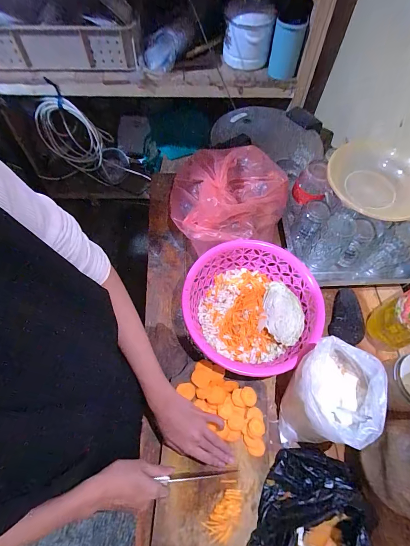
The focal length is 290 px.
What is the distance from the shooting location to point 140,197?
5.236 ft

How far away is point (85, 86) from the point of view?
1.136 metres

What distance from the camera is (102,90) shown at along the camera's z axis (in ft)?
3.698

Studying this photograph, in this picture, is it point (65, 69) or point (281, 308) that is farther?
point (65, 69)

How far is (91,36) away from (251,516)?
1.514 m

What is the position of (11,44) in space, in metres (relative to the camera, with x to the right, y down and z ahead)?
(-0.741, -0.876, 1.111)

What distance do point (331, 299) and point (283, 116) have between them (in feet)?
2.521

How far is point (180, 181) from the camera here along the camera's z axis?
0.731 metres

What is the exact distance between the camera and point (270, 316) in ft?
1.904

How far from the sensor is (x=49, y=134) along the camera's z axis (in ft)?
4.412

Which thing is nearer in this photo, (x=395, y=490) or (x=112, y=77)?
(x=395, y=490)

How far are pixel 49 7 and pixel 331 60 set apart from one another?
1.116 metres

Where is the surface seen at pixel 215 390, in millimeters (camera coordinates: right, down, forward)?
(19, 212, 522)

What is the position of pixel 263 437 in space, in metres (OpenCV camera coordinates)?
(0.102, 0.287, 0.505)

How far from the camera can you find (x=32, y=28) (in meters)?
1.053

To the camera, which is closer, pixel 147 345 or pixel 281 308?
pixel 147 345

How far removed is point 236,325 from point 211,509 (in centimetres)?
30.2

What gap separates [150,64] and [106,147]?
0.406m

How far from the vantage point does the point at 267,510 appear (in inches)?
17.65

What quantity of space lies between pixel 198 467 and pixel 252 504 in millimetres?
97

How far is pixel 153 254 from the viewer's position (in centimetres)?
67.9

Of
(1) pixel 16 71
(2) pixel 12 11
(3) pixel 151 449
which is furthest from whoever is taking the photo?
(1) pixel 16 71

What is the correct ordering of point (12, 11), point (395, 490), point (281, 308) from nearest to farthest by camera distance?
point (395, 490), point (281, 308), point (12, 11)
